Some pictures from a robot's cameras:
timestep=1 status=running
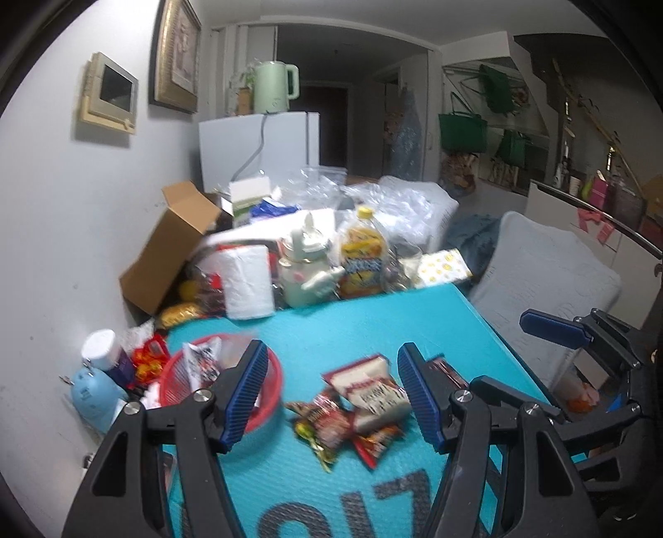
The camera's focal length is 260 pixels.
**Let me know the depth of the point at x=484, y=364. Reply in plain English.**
375 mm from the camera.

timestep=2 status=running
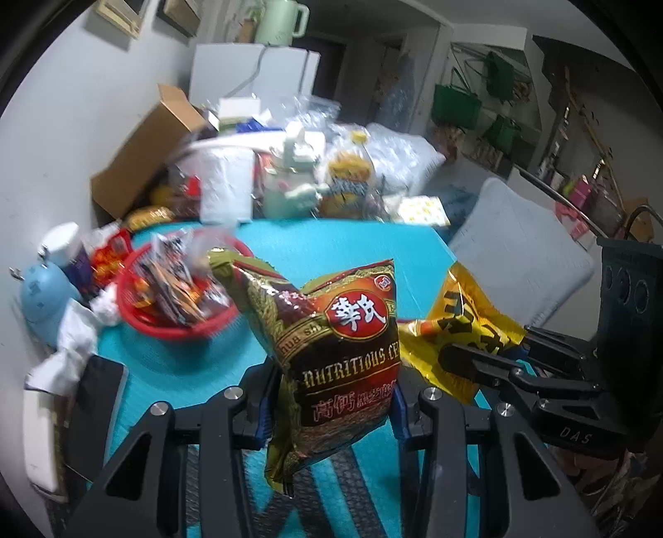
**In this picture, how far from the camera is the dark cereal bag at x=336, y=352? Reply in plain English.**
Looks like 73 mm.

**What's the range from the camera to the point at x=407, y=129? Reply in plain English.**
Depth: 1795 mm.

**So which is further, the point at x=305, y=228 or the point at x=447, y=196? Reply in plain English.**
It's the point at x=447, y=196.

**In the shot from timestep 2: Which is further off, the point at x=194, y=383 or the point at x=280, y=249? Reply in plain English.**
The point at x=280, y=249 is the more distant one.

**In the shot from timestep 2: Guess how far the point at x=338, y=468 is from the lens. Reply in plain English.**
I'd say 191 mm.

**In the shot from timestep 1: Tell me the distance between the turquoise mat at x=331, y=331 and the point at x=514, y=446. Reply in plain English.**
Roughly 399 mm.

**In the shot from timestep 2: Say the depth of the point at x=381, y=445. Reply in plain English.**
The camera is 217 mm from the point at x=381, y=445.

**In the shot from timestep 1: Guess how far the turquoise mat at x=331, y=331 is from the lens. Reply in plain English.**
Somewhere near 446 mm.

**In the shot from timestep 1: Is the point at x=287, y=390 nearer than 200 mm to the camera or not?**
no

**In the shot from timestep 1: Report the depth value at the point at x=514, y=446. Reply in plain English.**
Roughly 53 mm.

